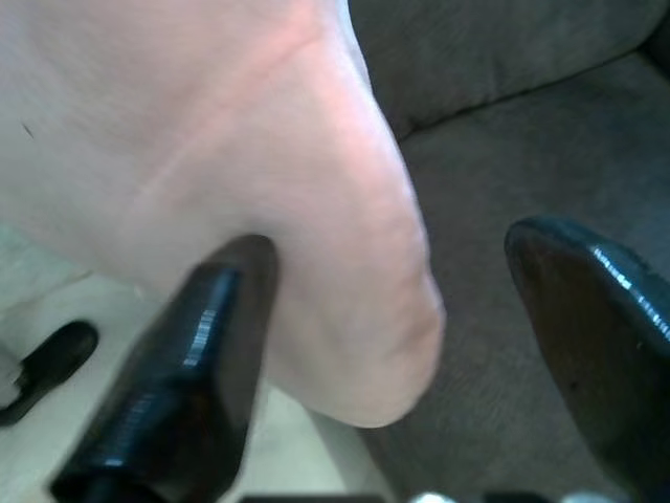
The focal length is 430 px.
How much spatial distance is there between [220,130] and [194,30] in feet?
0.067

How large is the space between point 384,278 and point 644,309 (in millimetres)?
52

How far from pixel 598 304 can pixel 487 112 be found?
393 mm

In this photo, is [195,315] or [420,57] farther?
[420,57]

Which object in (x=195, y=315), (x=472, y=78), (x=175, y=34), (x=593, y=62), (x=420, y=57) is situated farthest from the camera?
(x=593, y=62)

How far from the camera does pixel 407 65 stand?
32.5cm

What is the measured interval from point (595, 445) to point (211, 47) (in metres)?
0.105

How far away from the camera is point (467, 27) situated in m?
0.338

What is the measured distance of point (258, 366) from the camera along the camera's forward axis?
3.12 inches

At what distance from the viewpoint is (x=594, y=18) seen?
42.2 cm

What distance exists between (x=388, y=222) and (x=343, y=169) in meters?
0.016

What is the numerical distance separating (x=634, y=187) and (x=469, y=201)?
175mm

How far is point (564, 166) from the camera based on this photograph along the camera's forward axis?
402 millimetres

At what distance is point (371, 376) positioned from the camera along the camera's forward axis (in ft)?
0.406

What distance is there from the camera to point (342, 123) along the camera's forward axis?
3.50 inches

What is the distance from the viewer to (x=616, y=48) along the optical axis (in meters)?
0.478

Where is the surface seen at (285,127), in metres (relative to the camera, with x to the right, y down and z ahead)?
(-0.010, -0.025, 0.091)

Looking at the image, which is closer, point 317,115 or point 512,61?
point 317,115

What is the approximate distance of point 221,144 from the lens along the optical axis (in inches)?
3.81

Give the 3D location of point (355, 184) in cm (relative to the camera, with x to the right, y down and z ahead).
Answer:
(0.5, -1.3, 9.1)

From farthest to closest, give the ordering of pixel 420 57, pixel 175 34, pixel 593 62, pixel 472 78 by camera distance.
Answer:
pixel 593 62 → pixel 472 78 → pixel 420 57 → pixel 175 34

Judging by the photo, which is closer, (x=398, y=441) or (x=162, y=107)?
(x=162, y=107)

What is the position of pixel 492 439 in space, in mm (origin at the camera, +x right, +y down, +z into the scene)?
(134, 165, 346)
